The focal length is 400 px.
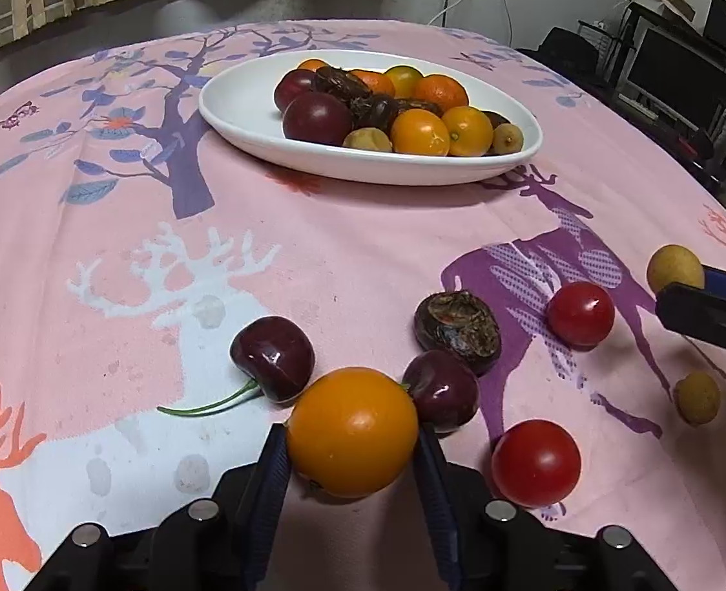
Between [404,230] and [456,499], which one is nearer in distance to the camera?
[456,499]

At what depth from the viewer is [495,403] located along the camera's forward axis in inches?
5.68

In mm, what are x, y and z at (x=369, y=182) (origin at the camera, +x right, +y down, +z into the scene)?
(4, -62, 213)

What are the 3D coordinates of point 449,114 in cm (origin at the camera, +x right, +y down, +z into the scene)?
(5.6, -11.9, 23.6)

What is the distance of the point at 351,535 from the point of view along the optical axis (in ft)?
0.35

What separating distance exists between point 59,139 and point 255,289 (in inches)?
10.61

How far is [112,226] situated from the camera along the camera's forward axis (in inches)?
7.31

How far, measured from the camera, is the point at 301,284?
0.17 m

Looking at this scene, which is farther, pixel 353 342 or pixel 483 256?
pixel 483 256

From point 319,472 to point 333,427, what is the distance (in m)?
0.01

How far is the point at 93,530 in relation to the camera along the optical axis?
2.28 inches

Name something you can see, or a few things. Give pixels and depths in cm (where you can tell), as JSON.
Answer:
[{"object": "orange kumquat", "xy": [352, 432], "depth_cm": 9.8}, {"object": "white plate", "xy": [239, 107], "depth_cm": 27.2}, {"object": "wrinkled dark fruit", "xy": [457, 322], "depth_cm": 14.6}, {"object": "pink deer-print cloth", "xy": [356, 236], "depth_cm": 19.3}, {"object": "monitor", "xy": [679, 75]}]

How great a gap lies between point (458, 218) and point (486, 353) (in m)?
0.10

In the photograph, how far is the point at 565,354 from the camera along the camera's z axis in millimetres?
165

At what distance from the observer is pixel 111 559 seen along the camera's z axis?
0.06m

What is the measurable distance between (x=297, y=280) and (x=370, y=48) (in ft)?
1.46

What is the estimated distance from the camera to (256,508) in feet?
0.25

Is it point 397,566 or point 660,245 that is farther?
point 660,245
